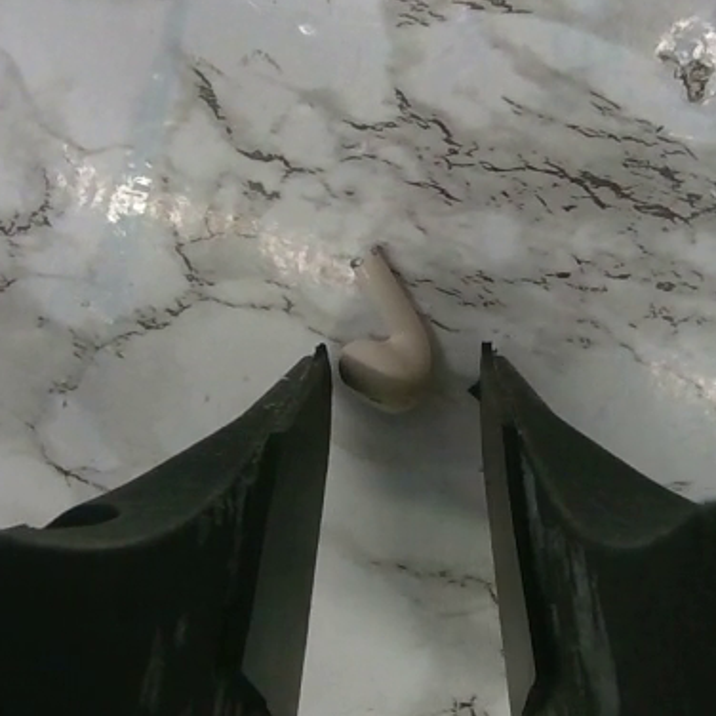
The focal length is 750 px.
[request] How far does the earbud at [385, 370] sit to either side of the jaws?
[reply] Left 0.004 metres
